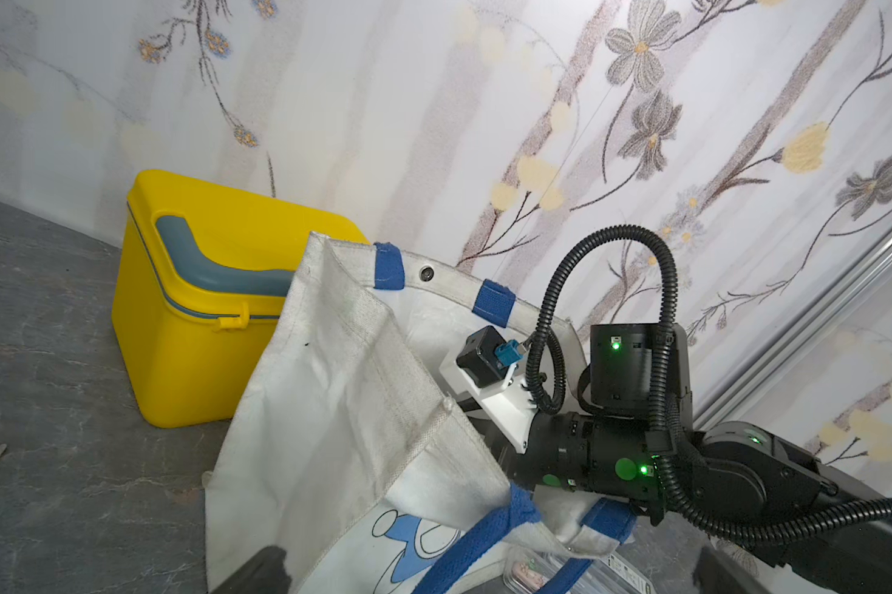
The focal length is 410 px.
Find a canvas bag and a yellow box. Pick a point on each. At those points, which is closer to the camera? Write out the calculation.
Canvas bag: pixel (357, 469), depth ≈ 22.0 cm
Yellow box: pixel (195, 300), depth ≈ 28.2 cm
Depths: 22.0 < 28.2
Closer to the camera: canvas bag
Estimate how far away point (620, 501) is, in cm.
27.4
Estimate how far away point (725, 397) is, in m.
0.861
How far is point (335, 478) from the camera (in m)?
0.234
